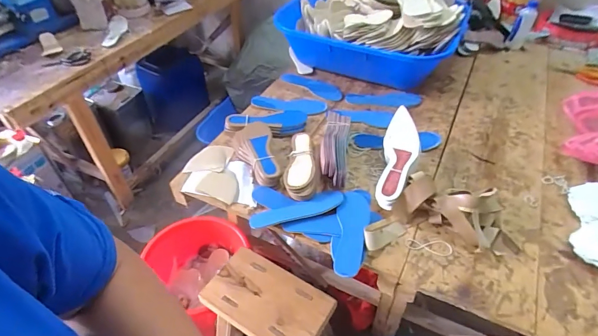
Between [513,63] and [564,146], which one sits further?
[513,63]

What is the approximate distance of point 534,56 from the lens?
1.45 metres

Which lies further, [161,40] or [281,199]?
[161,40]

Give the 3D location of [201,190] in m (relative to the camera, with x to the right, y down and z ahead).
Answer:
(-0.246, 0.057, 0.934)

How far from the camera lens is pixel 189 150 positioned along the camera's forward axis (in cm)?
202.9

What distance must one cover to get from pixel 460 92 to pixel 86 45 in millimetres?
1460

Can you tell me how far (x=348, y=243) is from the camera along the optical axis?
0.81 m

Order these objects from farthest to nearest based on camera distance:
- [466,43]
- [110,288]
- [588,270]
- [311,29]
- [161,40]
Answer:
[161,40], [466,43], [311,29], [588,270], [110,288]

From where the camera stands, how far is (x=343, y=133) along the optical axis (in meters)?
1.04

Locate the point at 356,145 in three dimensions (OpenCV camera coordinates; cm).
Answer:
(16.7, -6.6, 106.8)

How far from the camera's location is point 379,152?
1.04 meters

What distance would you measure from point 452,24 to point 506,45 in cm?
50.3

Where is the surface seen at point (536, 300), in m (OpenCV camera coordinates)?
(0.461, 0.258, 0.717)

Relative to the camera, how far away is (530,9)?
143.7 cm

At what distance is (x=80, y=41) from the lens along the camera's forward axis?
155.7cm

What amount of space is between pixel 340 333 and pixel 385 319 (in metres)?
0.19

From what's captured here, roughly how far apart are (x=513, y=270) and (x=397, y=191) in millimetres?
281

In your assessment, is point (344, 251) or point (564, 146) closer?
point (344, 251)

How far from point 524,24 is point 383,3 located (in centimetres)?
61.6

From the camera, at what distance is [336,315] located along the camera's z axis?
139.9cm

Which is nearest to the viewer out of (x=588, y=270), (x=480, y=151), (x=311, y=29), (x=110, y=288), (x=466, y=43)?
(x=110, y=288)

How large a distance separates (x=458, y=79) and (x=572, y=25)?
2.436 ft

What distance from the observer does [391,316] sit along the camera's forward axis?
1254mm
